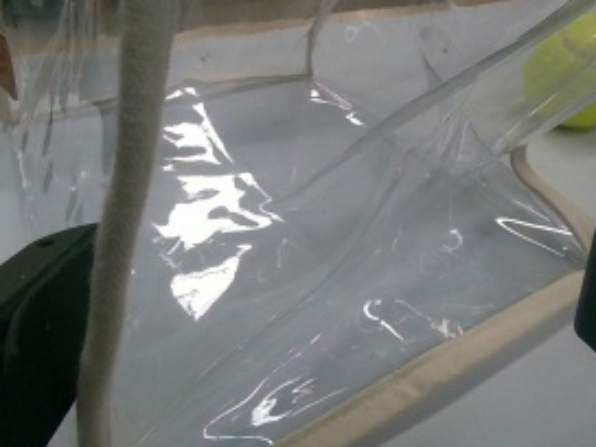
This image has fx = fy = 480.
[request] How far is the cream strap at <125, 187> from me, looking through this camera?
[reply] approximately 0.05 m
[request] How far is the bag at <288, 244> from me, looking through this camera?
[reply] approximately 0.20 m
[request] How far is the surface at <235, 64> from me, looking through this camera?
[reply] approximately 0.37 m
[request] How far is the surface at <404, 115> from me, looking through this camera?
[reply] approximately 0.31 m
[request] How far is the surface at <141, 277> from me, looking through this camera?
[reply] approximately 0.18 m
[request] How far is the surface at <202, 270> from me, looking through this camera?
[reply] approximately 0.19 m
